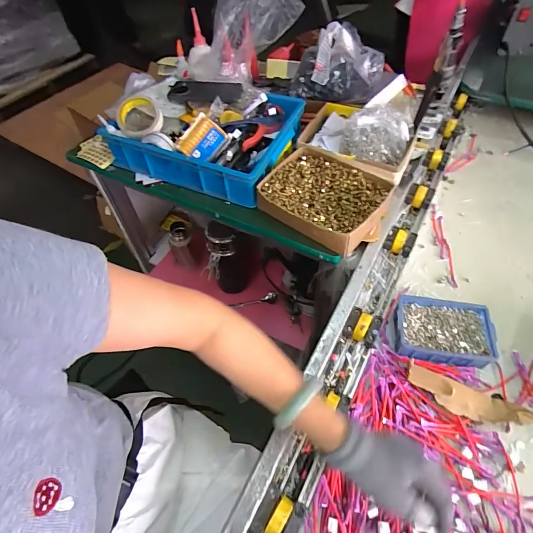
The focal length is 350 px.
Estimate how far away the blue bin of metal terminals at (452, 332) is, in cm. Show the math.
Endpoints: (393, 326), (496, 340)
Real size ≈ 17.4 cm
Size in pixels = sqrt((496 - 393)^2 + (340 - 326)^2) = 104 px
Distance from the camera = focal length * real size / size in pixels = 350 * 17.4 / 104 = 58.6 cm
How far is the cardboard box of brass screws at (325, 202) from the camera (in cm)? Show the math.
Endpoints: (261, 181), (376, 238)
Real size ≈ 25.0 cm
Size in pixels = sqrt((376 - 261)^2 + (238 - 181)^2) = 128 px
Distance from the camera = focal length * real size / size in pixels = 350 * 25.0 / 128 = 68.4 cm
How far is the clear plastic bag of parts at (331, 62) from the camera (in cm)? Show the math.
Endpoints: (295, 72), (384, 71)
Real size ≈ 21.7 cm
Size in pixels = sqrt((384 - 295)^2 + (72 - 71)^2) = 89 px
Distance from the camera = focal length * real size / size in pixels = 350 * 21.7 / 89 = 85.3 cm
